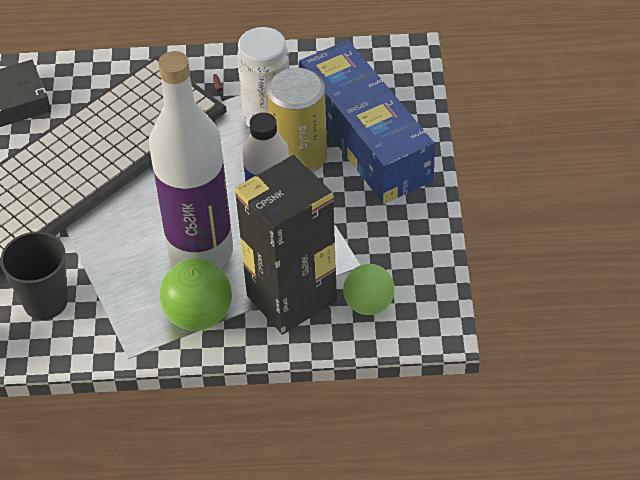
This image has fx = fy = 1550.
Need depth of the surface at (490, 145) from the camera. Report lengths in m. Digits only.
=> 3.01
Need depth of the cup at (37, 265) from the camera. Report lengths in m. Digits only.
=> 1.74
Need depth of the can at (300, 114) from the camera. Report lengths in m. Digits only.
=> 1.77
Need depth of the box at (287, 243) from the camera. Report lengths in m. Digits only.
=> 1.60
